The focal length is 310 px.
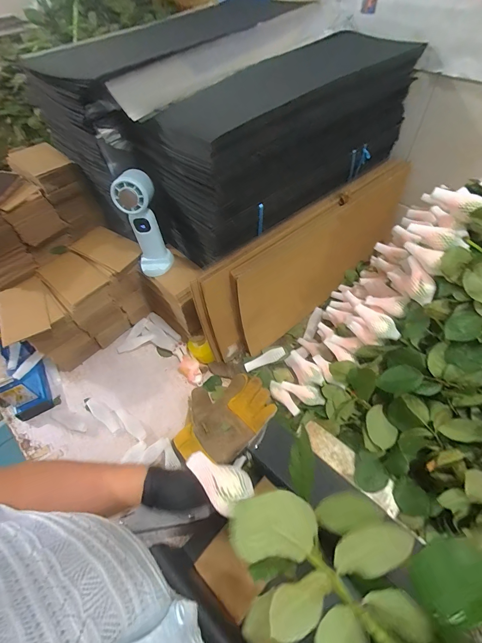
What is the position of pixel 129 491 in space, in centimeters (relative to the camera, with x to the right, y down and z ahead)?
(-13.5, 20.4, 37.8)

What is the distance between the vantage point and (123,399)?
2.100ft

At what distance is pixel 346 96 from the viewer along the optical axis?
526 millimetres

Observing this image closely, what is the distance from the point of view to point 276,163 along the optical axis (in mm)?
508

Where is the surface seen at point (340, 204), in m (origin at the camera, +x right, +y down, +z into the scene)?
(0.207, -0.243, 0.655)

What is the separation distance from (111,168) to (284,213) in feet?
1.080

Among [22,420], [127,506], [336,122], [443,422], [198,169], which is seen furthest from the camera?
[22,420]

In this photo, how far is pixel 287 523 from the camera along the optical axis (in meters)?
0.196

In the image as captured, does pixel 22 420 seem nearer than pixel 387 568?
No

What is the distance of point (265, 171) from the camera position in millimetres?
500

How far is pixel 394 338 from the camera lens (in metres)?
0.498

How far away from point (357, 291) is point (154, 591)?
0.576 metres

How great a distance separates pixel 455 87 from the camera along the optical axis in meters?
0.625

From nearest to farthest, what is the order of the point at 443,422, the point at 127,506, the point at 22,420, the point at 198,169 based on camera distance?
the point at 127,506 < the point at 198,169 < the point at 443,422 < the point at 22,420

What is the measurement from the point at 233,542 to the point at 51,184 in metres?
0.690

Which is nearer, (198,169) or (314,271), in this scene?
(198,169)

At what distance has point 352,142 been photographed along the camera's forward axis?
2.038 ft

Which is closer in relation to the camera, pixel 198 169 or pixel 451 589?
pixel 451 589

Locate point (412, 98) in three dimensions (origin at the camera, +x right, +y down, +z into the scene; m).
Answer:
(0.375, -0.488, 0.688)

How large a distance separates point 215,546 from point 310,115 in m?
0.636

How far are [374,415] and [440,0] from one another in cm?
75.9

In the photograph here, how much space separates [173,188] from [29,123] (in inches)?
40.54

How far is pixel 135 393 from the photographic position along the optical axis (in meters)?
0.649
